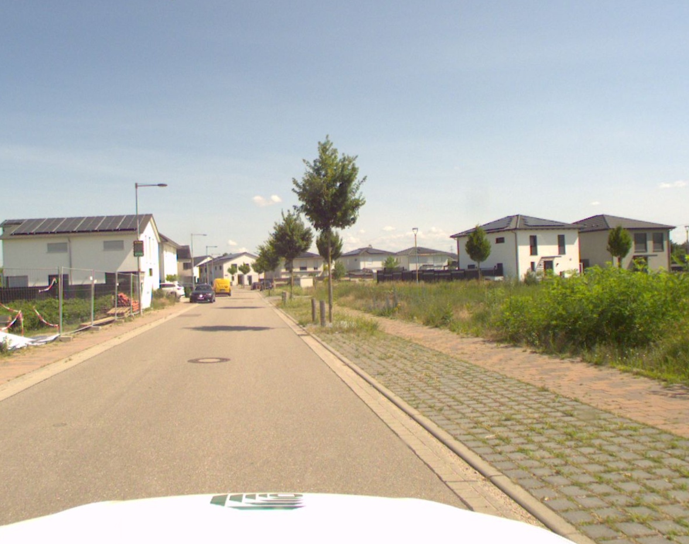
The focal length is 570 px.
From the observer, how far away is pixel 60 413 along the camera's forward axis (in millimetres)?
6220

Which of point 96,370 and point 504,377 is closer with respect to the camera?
point 504,377

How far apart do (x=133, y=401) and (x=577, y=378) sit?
5864 millimetres

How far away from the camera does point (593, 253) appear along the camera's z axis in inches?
3068

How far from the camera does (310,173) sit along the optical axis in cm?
1862

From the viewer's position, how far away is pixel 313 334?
16.1 m

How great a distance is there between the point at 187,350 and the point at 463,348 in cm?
587

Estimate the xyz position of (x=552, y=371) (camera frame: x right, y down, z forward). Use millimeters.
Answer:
(2894, 1415, 8841)

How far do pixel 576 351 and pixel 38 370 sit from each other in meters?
9.23

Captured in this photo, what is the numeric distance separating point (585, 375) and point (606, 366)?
2.08 feet

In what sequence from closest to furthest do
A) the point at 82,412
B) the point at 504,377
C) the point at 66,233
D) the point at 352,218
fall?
the point at 82,412, the point at 504,377, the point at 352,218, the point at 66,233

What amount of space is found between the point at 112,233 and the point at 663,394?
4165cm

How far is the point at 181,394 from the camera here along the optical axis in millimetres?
7505

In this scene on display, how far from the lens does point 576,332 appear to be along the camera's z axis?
1138 centimetres

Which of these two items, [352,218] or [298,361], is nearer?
[298,361]

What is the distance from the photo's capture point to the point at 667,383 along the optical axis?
25.0 ft

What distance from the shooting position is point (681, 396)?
7.01 meters

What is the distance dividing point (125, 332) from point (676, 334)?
45.4 feet

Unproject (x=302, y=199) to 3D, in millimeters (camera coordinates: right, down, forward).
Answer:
(-1509, -2349, 18575)

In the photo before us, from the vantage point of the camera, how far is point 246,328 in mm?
18401

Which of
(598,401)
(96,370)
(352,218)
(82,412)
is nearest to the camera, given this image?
(82,412)

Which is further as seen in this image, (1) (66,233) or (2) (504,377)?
(1) (66,233)

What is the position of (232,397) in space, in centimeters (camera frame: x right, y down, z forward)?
(-153, 164, 739)
